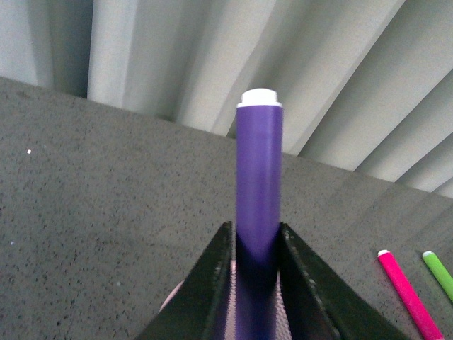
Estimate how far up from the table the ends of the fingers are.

143 mm.

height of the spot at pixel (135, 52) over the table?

82 mm.

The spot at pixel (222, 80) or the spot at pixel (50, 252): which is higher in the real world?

The spot at pixel (222, 80).

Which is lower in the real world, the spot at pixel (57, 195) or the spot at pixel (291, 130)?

The spot at pixel (57, 195).

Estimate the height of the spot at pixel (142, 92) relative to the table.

26 mm.

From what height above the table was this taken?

213 mm.

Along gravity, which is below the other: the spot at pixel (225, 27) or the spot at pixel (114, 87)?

The spot at pixel (114, 87).

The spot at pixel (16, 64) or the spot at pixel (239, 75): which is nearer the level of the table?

The spot at pixel (16, 64).

